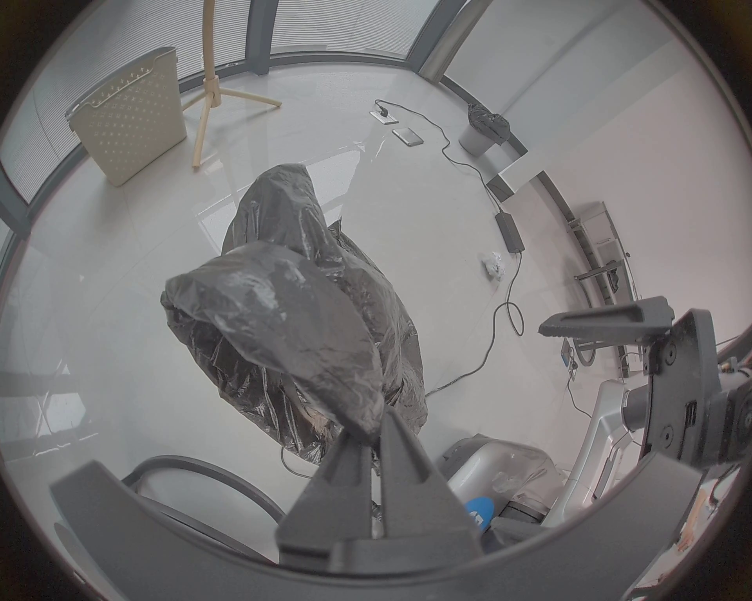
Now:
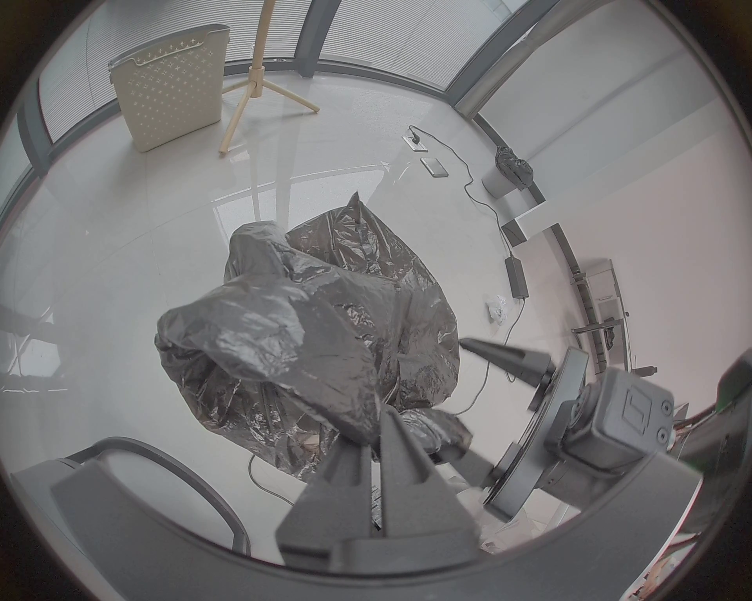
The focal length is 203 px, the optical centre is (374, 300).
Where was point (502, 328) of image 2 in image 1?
[502, 284]
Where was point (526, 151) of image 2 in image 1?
[501, 104]
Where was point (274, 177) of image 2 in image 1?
[251, 178]
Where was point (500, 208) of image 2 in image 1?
[482, 166]
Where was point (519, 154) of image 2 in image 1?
[493, 109]
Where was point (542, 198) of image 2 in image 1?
[524, 149]
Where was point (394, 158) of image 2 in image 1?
[366, 135]
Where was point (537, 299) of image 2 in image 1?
[535, 252]
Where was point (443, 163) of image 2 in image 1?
[416, 131]
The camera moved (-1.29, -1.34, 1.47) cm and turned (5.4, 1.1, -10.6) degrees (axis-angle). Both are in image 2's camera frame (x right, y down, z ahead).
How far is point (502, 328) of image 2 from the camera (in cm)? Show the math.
Match in image 1: (502, 284)
Lens distortion: too large to triangulate
Depth by eye ~ 75.4 cm
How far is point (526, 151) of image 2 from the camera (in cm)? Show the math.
Match in image 1: (501, 104)
Lens distortion: too large to triangulate
Depth by eye ~ 135.0 cm
